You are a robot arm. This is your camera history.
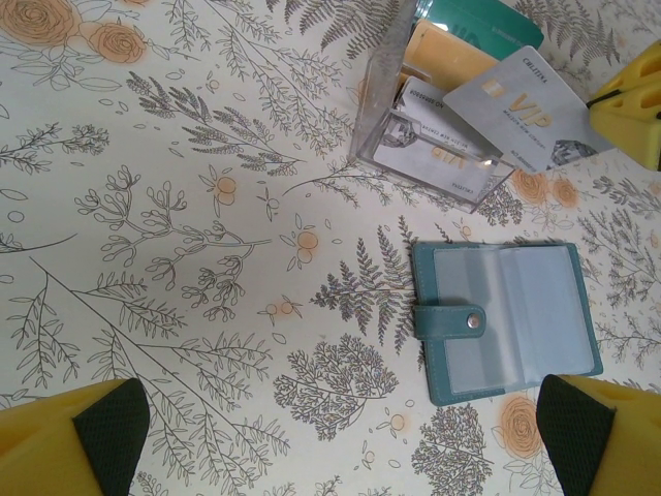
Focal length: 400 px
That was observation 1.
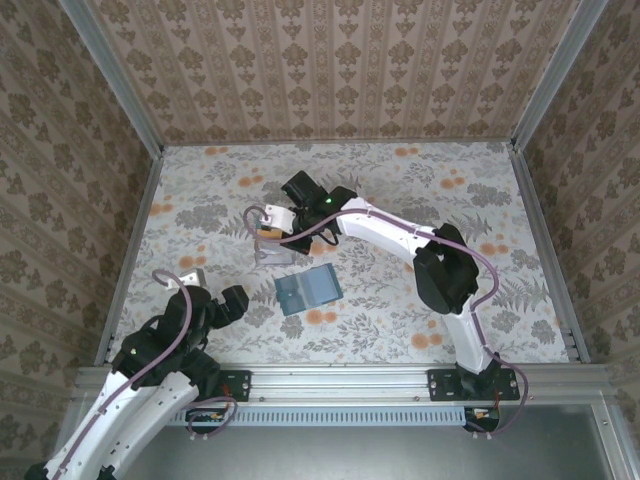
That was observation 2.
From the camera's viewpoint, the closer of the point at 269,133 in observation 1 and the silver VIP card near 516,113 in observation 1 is the silver VIP card near 516,113 in observation 1.
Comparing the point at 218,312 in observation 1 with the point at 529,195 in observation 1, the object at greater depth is the point at 529,195 in observation 1.
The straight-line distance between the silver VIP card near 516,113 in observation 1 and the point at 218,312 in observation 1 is 19.6cm.
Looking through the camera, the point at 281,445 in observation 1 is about 21.1cm away.
